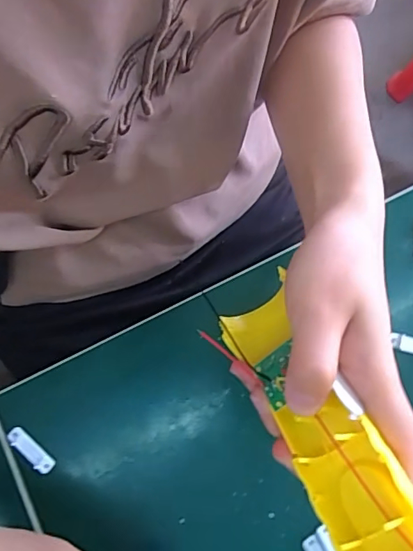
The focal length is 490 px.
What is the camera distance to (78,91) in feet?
0.805

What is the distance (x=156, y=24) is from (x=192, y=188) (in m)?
0.145

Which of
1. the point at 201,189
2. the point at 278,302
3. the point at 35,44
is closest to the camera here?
the point at 35,44

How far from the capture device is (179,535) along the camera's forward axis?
13.38 inches

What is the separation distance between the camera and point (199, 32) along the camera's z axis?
0.875 ft

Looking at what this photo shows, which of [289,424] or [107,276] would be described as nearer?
[289,424]

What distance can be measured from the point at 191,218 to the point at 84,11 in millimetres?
228

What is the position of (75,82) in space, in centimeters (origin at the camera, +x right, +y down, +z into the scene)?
(-6.6, -9.8, 24.0)

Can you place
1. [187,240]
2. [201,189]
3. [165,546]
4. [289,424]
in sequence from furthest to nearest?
[187,240]
[201,189]
[165,546]
[289,424]

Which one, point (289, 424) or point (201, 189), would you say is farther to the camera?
point (201, 189)

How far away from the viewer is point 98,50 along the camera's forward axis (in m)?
0.234

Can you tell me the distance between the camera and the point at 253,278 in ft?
1.245

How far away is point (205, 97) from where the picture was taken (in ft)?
1.040

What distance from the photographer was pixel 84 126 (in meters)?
0.266

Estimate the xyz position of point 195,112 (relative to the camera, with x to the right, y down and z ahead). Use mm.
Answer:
(-7, -110, 324)

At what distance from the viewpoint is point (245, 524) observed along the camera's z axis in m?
0.343

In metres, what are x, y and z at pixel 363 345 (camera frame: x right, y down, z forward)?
(0.070, 0.031, 0.225)

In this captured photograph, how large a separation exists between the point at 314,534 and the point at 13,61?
336 mm

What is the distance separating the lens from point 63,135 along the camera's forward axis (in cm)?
26.6

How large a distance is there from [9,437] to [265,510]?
0.596 ft

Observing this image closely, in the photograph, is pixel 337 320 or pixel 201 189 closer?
pixel 337 320

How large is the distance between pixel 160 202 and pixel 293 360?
19.4 centimetres

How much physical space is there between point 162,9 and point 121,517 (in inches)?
12.47
